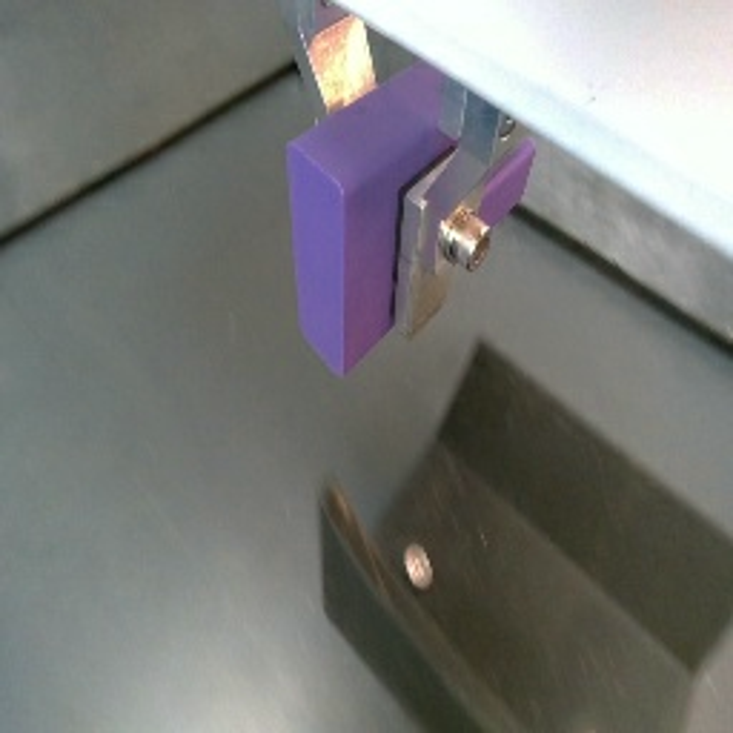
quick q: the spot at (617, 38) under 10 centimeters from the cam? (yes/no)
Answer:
Yes
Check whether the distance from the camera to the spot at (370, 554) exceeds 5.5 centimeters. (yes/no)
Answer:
Yes
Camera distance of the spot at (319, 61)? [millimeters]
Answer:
130 millimeters.
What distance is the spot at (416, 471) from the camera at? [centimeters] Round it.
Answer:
20 centimeters, roughly.
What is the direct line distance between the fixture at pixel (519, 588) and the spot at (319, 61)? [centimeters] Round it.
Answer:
Best guess: 16 centimeters.
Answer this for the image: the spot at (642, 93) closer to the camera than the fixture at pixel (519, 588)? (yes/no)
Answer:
Yes
